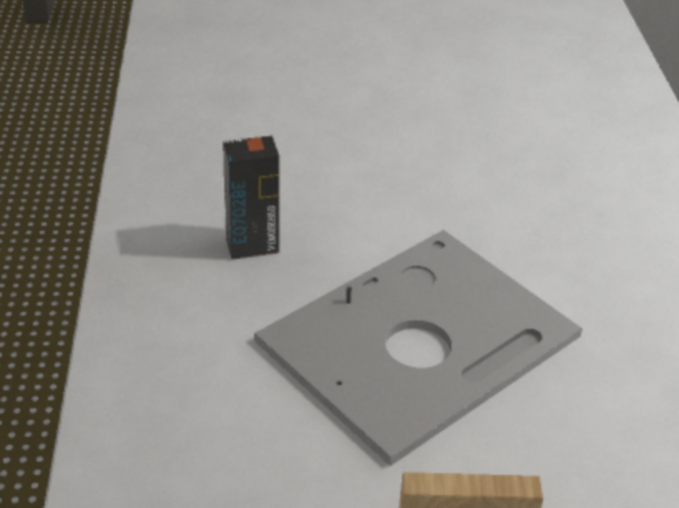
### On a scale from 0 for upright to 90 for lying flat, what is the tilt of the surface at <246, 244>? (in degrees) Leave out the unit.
0

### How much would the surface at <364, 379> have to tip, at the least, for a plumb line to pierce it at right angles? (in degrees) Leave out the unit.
0

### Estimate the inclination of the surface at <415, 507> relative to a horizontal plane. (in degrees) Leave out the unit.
90

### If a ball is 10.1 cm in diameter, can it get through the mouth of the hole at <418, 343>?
nope

